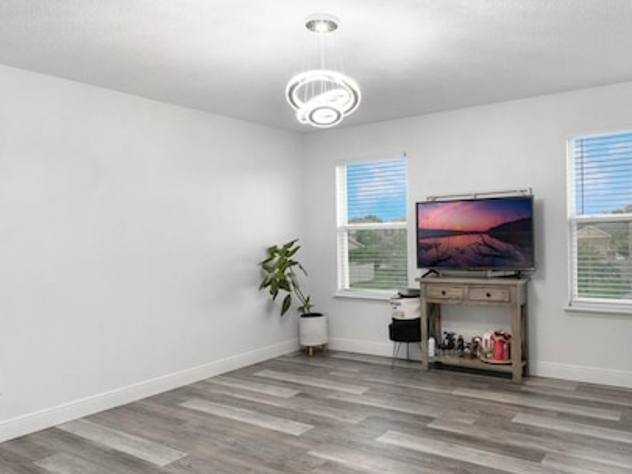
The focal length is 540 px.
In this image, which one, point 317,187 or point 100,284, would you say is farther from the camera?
point 317,187

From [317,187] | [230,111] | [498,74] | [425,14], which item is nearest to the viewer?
[425,14]

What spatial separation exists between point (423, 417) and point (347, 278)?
2477mm

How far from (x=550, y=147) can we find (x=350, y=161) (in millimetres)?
2133

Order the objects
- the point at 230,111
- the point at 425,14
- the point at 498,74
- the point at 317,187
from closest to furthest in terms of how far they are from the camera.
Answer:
the point at 425,14
the point at 498,74
the point at 230,111
the point at 317,187

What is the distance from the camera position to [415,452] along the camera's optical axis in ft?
10.2

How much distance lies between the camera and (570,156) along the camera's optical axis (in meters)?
4.45

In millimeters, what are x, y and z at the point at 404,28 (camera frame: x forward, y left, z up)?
(3095, -519, 1202)

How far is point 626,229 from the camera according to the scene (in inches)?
165

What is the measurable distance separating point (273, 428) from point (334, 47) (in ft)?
8.33

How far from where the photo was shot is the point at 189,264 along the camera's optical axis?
4.99 meters

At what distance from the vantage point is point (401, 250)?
5581 mm

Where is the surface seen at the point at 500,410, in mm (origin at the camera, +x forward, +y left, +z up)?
(3732, -1333, -1259)

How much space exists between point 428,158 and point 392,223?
797 mm

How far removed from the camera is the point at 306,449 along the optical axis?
3.25 m

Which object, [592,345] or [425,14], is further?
[592,345]

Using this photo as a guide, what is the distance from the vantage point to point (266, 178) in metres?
5.77

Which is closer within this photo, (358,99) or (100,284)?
(358,99)

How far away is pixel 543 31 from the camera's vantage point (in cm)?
312

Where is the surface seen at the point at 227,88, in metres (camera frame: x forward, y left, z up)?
(4.35, 0.69, 1.17)

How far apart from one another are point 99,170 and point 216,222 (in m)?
1.20

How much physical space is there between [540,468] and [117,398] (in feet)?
10.5

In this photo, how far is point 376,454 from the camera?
312 centimetres
